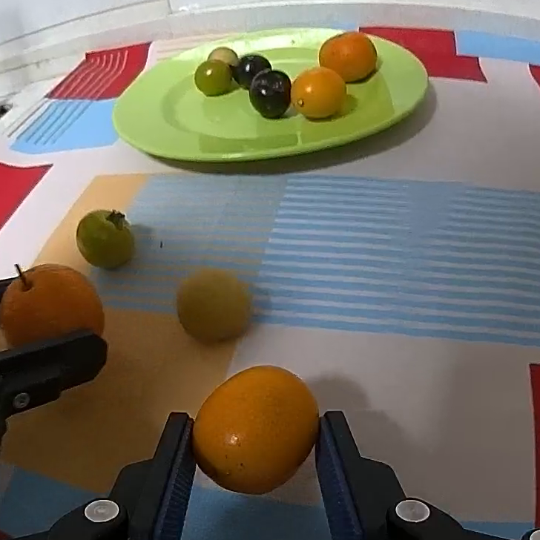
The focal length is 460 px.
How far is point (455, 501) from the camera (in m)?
0.121
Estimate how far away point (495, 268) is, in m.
0.176
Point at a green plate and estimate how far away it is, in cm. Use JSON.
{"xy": [164, 118], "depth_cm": 28.9}
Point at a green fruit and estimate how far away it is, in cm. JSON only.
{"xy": [101, 235], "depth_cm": 19.7}
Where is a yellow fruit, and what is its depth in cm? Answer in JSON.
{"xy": [254, 432], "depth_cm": 10.4}
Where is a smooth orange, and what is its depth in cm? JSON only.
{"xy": [48, 302], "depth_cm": 13.6}
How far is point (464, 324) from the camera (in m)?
0.162
